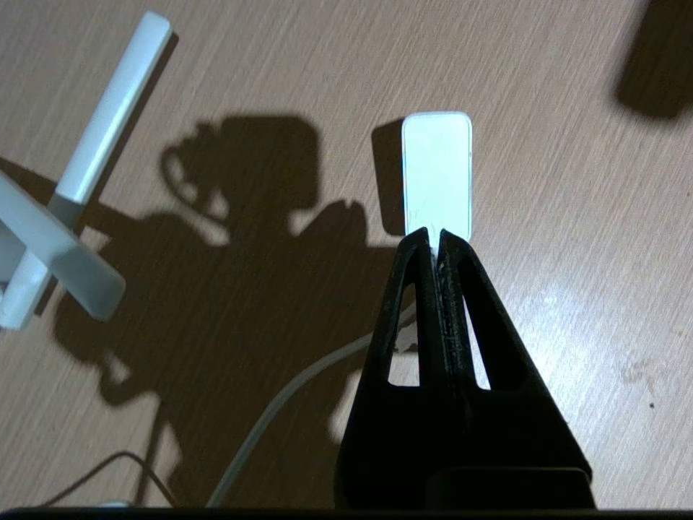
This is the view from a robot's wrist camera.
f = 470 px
The estimated depth of the surface at (278, 373) from the camera is 0.246 m.
The direct distance between the surface at (123, 98) and the surface at (250, 87) works out to 0.060 m.
Measured in 3D, the distance from the surface at (303, 417) to the surface at (278, 373) is 0.026 m.
The distance between the lens and the surface at (407, 27) is 0.238 m.
The surface at (250, 87) lies at roughly 0.251 m from the camera.
The z-distance from the camera to the surface at (201, 204) is 0.254 m.
In this image, the depth of the surface at (123, 98) is roughly 0.238 m.
